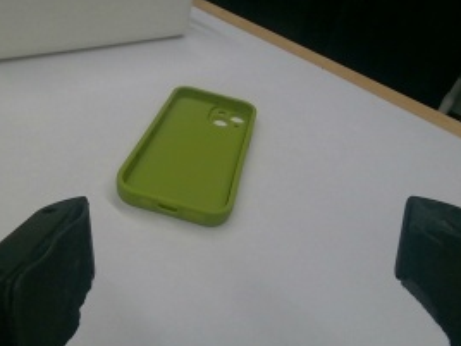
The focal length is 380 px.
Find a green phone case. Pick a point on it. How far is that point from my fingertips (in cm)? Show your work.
Where the fingertips would meet: pixel (240, 212), depth ≈ 11.2 cm
Green phone case: pixel (179, 173), depth ≈ 26.1 cm
Ahead = object depth - fingertip depth = 26.1 - 11.2 = 14.9 cm
Right of the fingertips ≈ -3.0 cm
Down from the fingertips ≈ -1.9 cm
Straight-line distance = sqrt(ahead^2 + right^2 + down^2) = sqrt(14.9^2 + (-3.0)^2 + (-1.9)^2) = 15.3 cm
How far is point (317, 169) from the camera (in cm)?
30.0
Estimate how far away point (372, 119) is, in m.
0.39
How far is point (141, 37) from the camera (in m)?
0.42
